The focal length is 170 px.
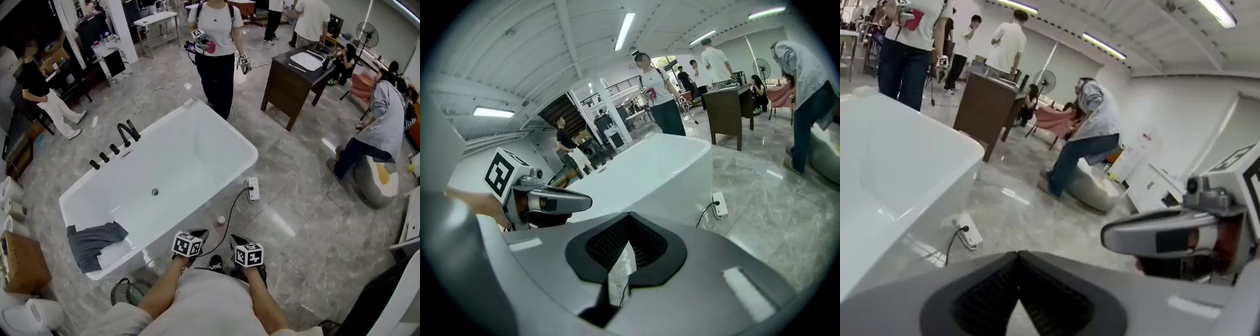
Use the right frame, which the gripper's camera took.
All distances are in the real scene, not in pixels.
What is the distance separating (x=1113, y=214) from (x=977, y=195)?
1791 mm

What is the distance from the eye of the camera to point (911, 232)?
0.860 feet

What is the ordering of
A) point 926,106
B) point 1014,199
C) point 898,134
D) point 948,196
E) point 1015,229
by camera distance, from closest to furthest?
point 948,196, point 898,134, point 1015,229, point 1014,199, point 926,106

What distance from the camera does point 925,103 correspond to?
2.048m

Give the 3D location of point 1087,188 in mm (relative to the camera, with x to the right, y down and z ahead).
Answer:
(429, 233, 1934)

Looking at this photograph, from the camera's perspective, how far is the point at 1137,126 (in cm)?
420.5

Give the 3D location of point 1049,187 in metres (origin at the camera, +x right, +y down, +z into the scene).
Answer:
(-0.003, 0.209, 1.805)

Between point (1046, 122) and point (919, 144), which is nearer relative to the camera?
point (919, 144)

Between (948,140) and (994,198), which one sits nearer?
(948,140)

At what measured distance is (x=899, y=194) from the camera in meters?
0.623

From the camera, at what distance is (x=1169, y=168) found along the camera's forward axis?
2.754m

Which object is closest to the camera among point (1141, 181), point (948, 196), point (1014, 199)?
point (948, 196)

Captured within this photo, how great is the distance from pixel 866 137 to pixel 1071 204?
5.995 ft

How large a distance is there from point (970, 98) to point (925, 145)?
91.4cm

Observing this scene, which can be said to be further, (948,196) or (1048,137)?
(1048,137)

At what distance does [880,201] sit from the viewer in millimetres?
592

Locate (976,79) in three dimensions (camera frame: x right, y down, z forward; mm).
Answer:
(-612, -783, 1277)

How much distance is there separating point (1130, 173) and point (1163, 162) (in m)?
0.761

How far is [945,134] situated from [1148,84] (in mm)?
5465

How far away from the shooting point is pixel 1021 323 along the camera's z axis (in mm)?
636

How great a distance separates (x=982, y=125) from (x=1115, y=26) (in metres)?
3.955

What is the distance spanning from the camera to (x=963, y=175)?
1.561ft

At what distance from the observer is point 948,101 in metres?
2.564
